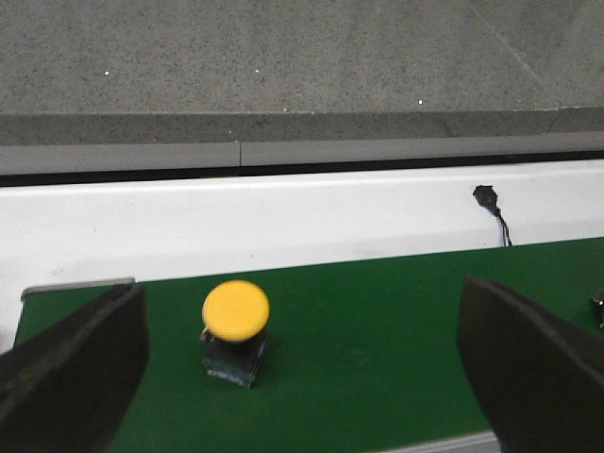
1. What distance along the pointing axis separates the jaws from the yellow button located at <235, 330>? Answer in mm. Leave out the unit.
124
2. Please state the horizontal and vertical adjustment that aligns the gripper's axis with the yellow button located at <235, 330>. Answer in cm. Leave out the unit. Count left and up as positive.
4, -9
